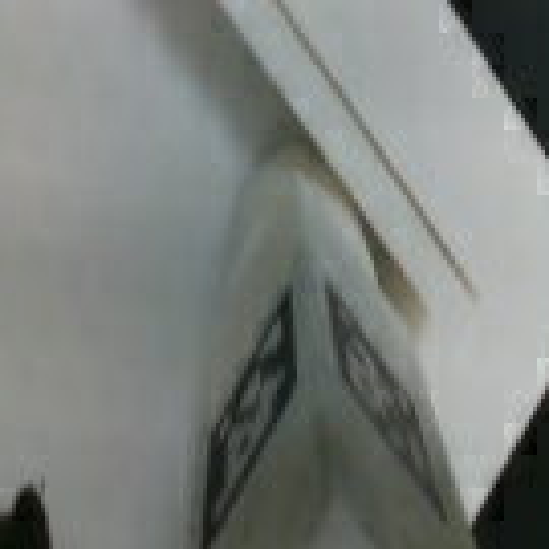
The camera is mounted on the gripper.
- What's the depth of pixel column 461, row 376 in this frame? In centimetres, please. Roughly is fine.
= 14
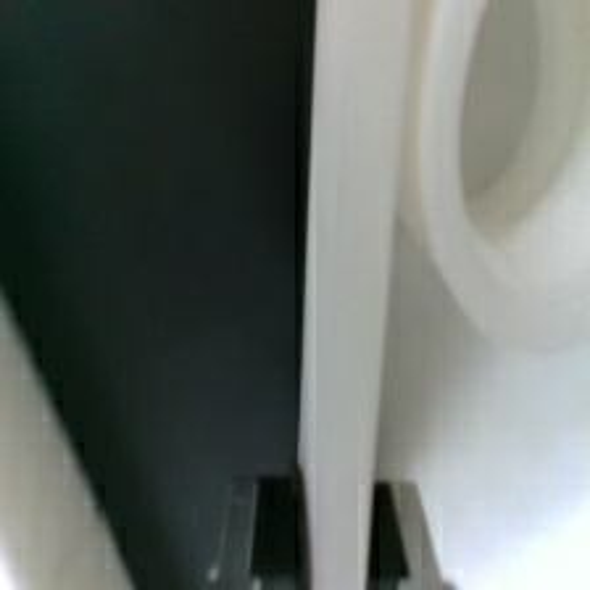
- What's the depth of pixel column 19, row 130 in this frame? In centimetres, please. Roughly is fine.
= 11
